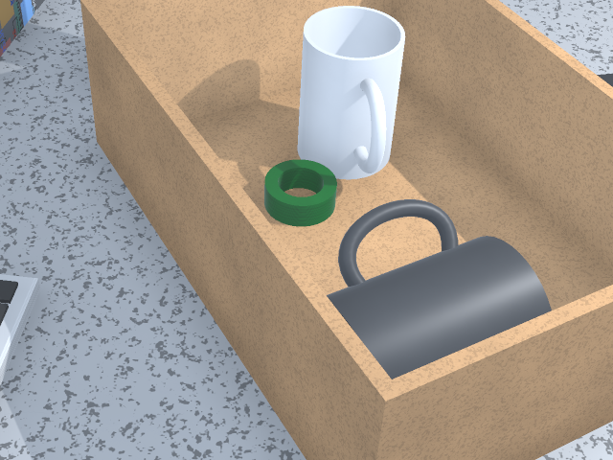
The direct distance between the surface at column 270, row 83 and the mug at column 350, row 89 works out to 13.2 centimetres.
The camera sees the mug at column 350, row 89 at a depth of 69.1 centimetres.
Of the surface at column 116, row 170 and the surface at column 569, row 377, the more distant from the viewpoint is the surface at column 116, row 170.
